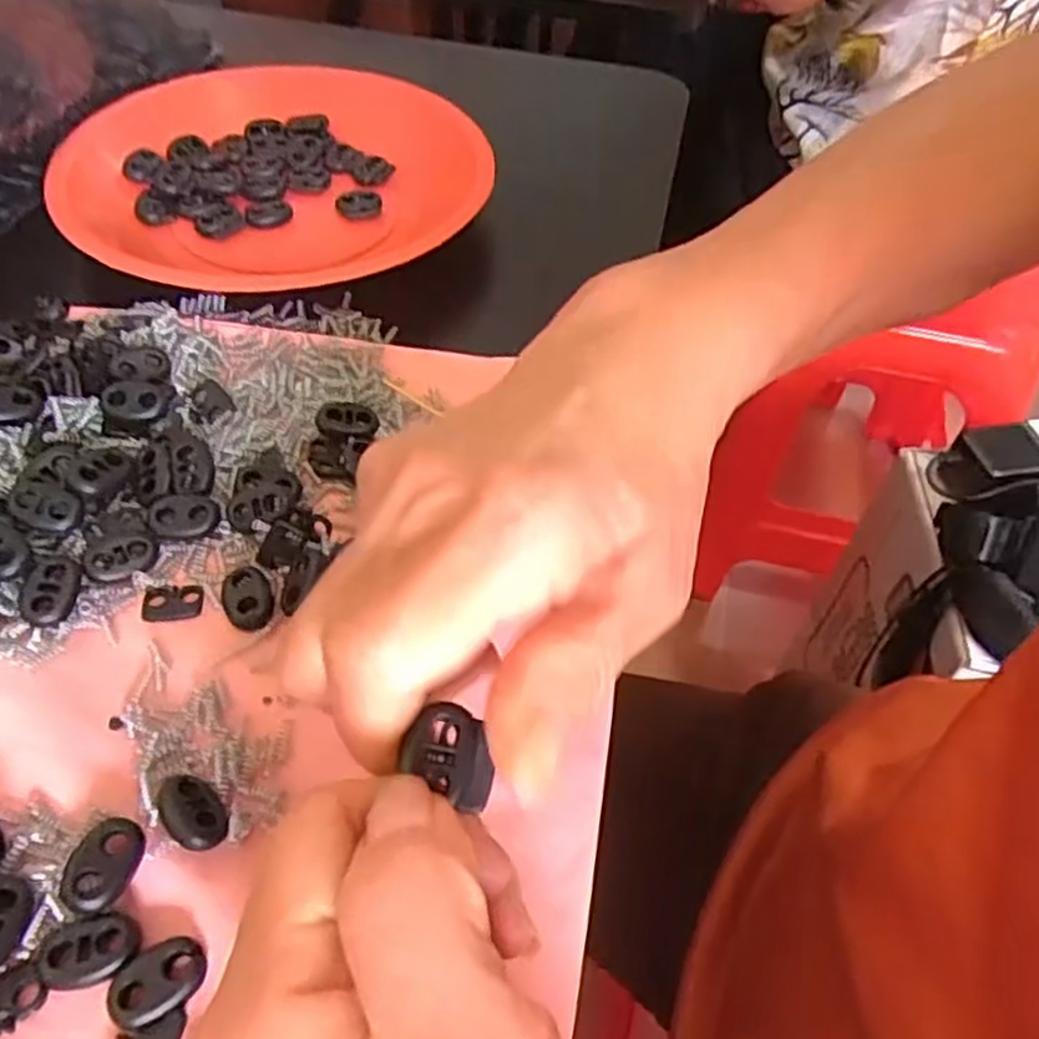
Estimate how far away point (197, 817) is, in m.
0.205
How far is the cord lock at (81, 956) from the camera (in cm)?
19.1
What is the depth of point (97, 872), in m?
0.199
